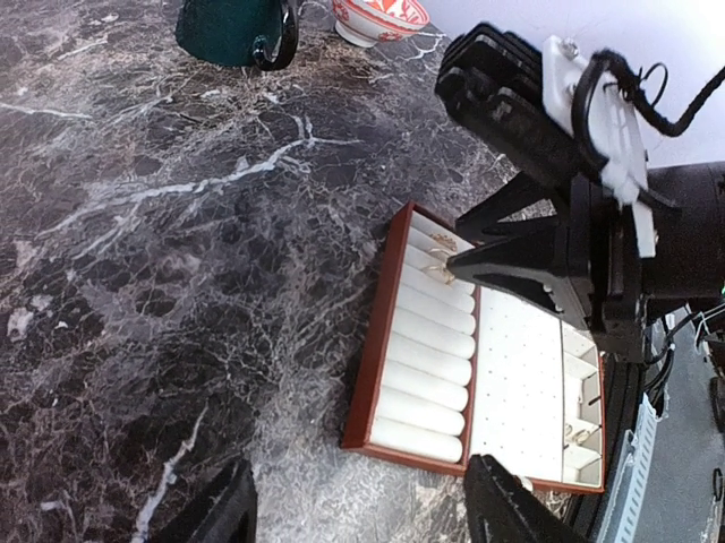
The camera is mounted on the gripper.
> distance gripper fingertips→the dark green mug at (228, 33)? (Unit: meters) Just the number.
0.285
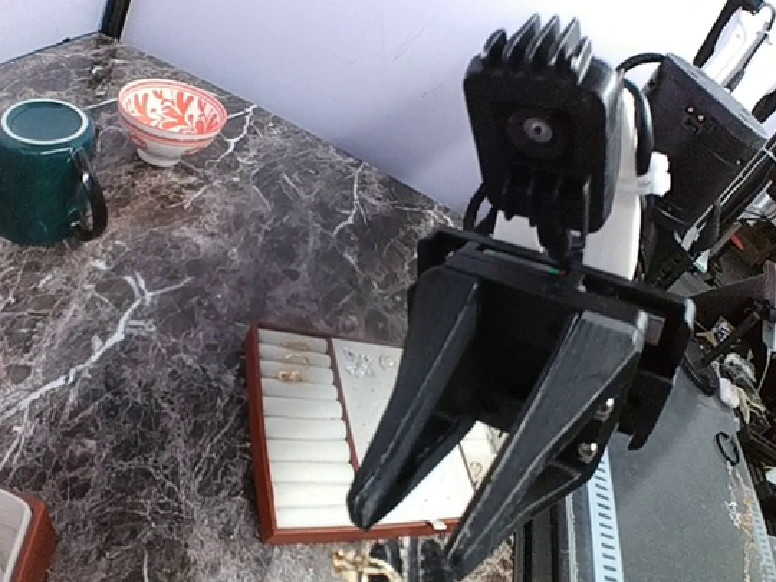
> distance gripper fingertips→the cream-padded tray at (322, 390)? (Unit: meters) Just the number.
0.248
